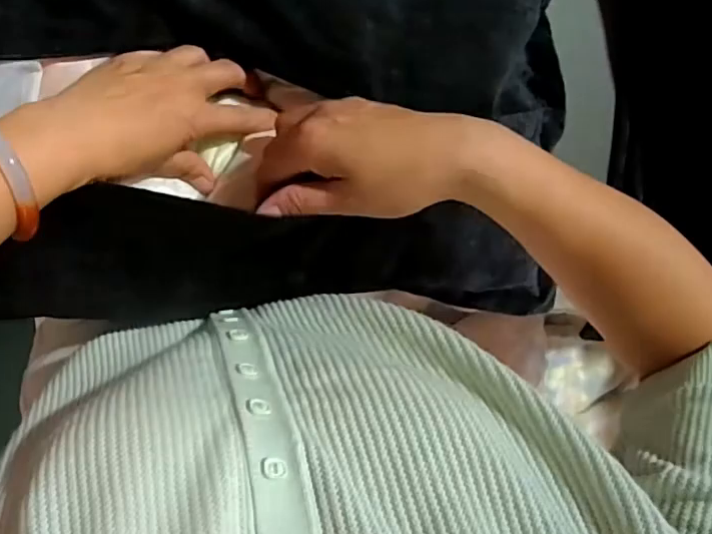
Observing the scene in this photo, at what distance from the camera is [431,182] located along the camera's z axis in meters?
0.296

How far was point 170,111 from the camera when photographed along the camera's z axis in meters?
0.327

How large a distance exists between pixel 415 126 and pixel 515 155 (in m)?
0.053

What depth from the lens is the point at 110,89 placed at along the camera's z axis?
12.44 inches

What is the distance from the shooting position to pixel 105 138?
29.2 cm

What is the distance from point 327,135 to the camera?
300 mm

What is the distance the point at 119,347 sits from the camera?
35.4cm

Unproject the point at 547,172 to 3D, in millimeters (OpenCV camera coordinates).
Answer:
(98, -44, 296)

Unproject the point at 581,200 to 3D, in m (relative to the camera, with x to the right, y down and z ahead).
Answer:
(0.115, -0.031, 0.296)

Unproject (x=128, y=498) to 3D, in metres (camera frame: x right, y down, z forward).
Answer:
(-0.082, 0.090, 0.213)

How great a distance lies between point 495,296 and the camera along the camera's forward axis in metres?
0.497

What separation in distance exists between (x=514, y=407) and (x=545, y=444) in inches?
1.00

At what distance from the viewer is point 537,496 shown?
238 mm

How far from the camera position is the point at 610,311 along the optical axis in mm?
315
